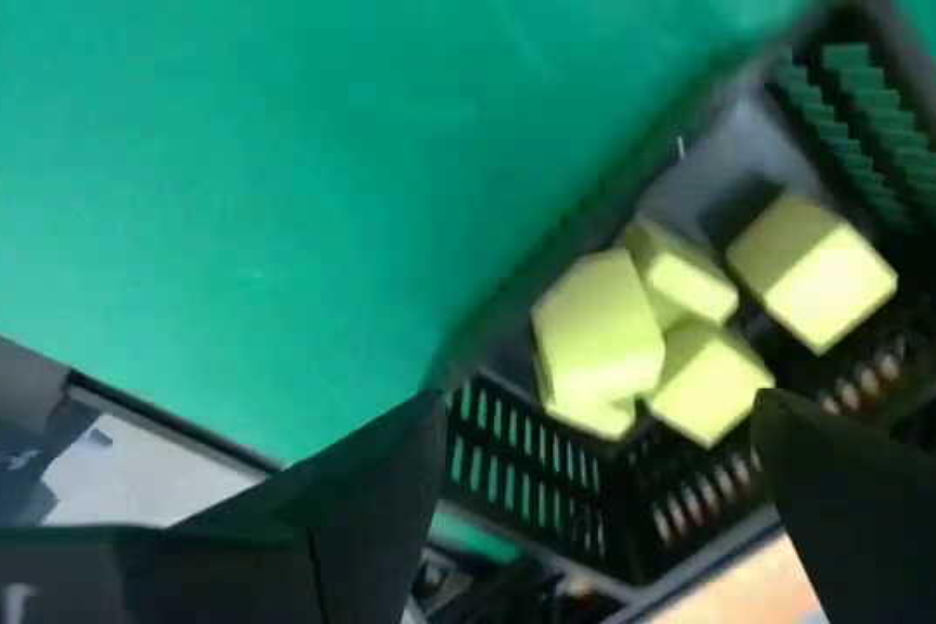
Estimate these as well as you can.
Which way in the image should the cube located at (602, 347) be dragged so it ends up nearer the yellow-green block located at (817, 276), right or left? Right
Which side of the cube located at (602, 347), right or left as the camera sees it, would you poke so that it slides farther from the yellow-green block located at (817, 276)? Right
